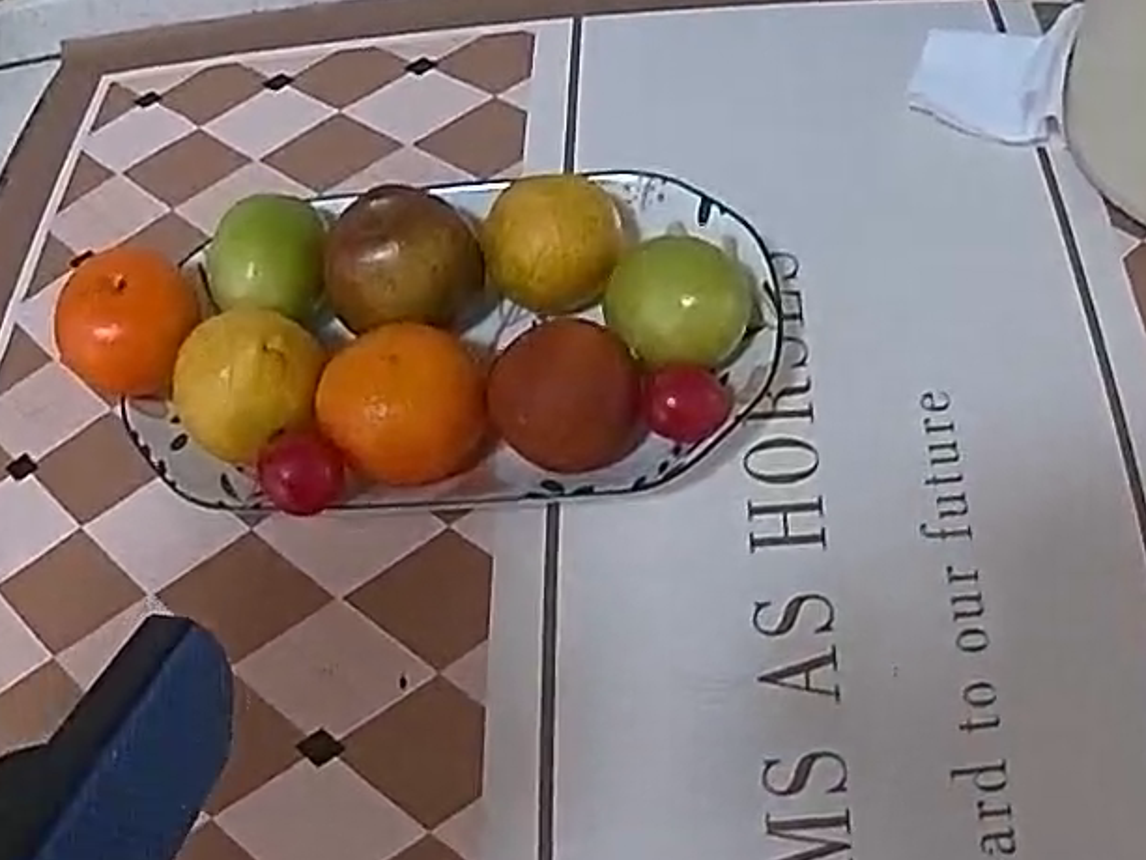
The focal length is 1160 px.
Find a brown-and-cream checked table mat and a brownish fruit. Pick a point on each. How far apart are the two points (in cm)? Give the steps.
Brown-and-cream checked table mat: pixel (251, 623), depth ≈ 40.6 cm
Brownish fruit: pixel (402, 258), depth ≈ 43.4 cm
Offset in the image plane ≈ 15.0 cm
Depth offset = 43.4 - 40.6 = 2.8 cm
Total distance = sqrt(offset in the image plane^2 + depth offset^2) = sqrt(15.0^2 + 2.8^2) = 15.3 cm
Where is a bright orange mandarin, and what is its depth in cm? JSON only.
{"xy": [126, 320], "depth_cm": 41.2}
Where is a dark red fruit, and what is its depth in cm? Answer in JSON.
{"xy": [565, 395], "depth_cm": 39.8}
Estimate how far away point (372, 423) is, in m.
0.397
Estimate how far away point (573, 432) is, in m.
0.400
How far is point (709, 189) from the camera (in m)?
0.525
